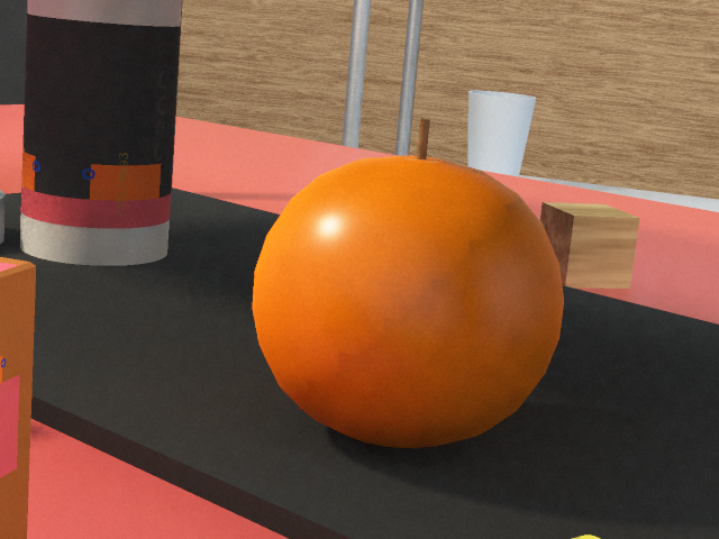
[request] Which has the lower depth value, the point at <18, 61> or the block at <591, 244>?
[reply] the block at <591, 244>
[request] Report the depth value at the point at <619, 352>.
[reply] 445 millimetres
[request] Depth of the point at <256, 354> from the viewer?
[reply] 404 millimetres
[request] Between the point at <467, 445> and the point at <92, 192>, which is further from where the shot was taken?
[reply] the point at <92, 192>
[request] what is distance between the block at <591, 244> and the point at <276, 361>
[reply] 282 millimetres
[request] Depth reading at the point at <51, 463>?
[reply] 319 millimetres
[request] If I'm looking through this camera, how far away is the point at <276, 361>?
[reply] 317 millimetres
